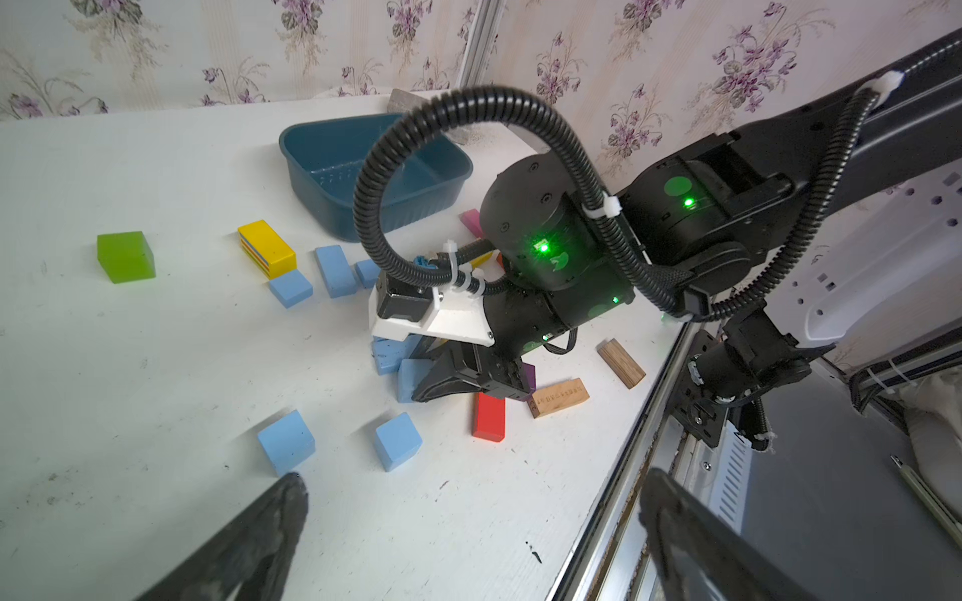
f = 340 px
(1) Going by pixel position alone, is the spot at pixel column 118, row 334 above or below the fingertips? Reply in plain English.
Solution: The spot at pixel column 118, row 334 appears above the fingertips in the picture.
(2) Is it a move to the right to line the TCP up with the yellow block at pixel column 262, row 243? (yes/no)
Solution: No
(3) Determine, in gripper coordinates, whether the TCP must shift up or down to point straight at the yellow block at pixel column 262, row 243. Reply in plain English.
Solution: In the end effector's frame, pointing straight at the yellow block at pixel column 262, row 243 requires the gripper to move down.
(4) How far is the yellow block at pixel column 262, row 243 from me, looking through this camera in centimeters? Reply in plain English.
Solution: Looks like 35.1 cm.
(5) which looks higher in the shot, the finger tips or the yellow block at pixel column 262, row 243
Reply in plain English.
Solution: The yellow block at pixel column 262, row 243 is higher in the shot.
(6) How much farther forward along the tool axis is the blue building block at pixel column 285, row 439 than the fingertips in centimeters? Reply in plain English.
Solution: 12.0 cm.
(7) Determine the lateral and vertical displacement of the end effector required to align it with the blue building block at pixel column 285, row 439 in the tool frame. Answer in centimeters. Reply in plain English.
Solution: It's 14.4 cm to the left and 11.9 cm down in the gripper's frame.
